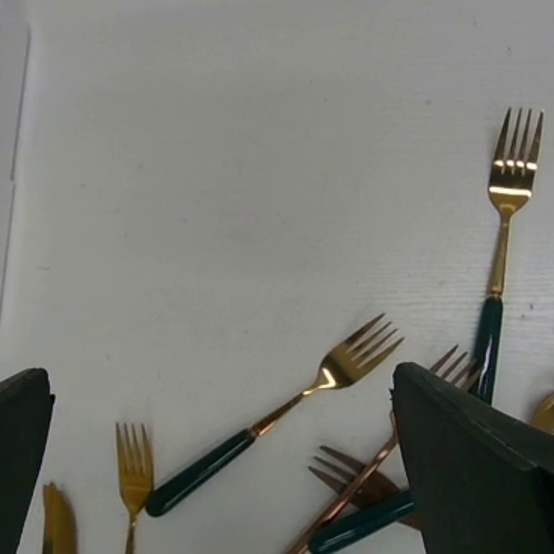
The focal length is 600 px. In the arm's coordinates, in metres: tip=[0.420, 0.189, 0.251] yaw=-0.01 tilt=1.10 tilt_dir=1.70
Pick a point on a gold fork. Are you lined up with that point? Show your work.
Gold fork: pixel (350, 361)
Spot straight below the gripper: (330, 408)
Error right in the picture ≈ 0.013 m
Error up in the picture ≈ 0.027 m
Picture right, in the arm's axes = (cos(yaw), sin(yaw)) = (cos(-0.01), sin(-0.01)) = (1.000, -0.010)
Picture up, in the arm's axes = (-sin(yaw), cos(yaw)) = (0.010, 1.000)
Move = error right × picture right + error up × picture up = 0.013 × (1.000, -0.010) + 0.027 × (0.010, 1.000) = (0.013, 0.027) m
New position = tip + move = (0.420, 0.189) + (0.013, 0.027) = (0.433, 0.216) m
Length of the move = √(0.013² + 0.027²) = 0.030 m
Lined up (within 0.02 m)? 0.030 ≥ 0.02, so no
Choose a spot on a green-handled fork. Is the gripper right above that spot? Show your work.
Green-handled fork: pixel (515, 162)
Spot straight below the gripper: (330, 408)
Error right in the picture ≈ 0.115 m
Error up in the picture ≈ 0.139 m
Picture right, in the arm's axes = (cos(yaw), sin(yaw)) = (cos(-0.01), sin(-0.01)) = (1.000, -0.010)
Picture up, in the arm's axes = (-sin(yaw), cos(yaw)) = (0.010, 1.000)
Move = error right × picture right + error up × picture up = 0.115 × (1.000, -0.010) + 0.139 × (0.010, 1.000) = (0.116, 0.138) m
New position = tip + move = (0.420, 0.189) + (0.116, 0.138) = (0.536, 0.327) m
Length of the move = √(0.116² + 0.138²) = 0.180 m
Lined up (within 0.02 m)? 0.180 ≥ 0.02, so no
